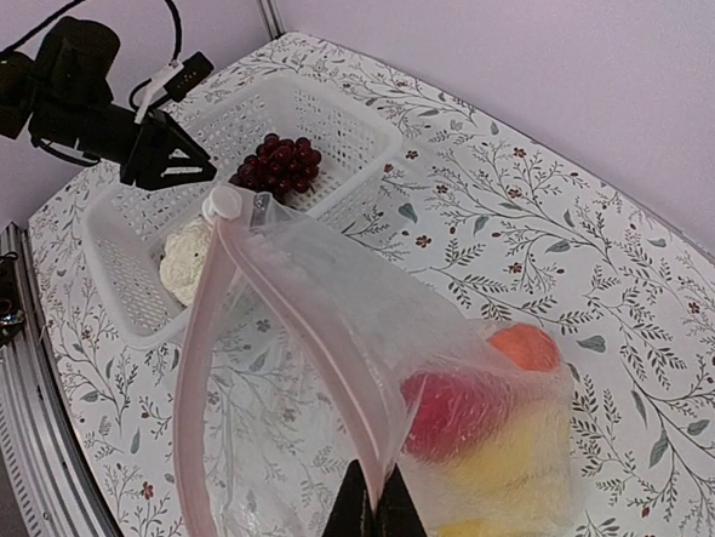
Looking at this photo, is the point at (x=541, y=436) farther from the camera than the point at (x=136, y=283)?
No.
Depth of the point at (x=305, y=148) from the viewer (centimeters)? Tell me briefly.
Maybe 49.9 cm.
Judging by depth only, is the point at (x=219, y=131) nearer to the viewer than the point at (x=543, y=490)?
No.
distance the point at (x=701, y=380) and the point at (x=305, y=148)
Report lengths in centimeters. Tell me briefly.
~53.0 cm
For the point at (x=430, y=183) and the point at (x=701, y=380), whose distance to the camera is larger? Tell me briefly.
The point at (x=430, y=183) is deeper.
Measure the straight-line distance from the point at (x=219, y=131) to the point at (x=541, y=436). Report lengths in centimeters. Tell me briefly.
51.5 cm
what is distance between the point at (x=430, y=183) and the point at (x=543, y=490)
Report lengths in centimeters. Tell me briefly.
It comes to 36.8 cm.
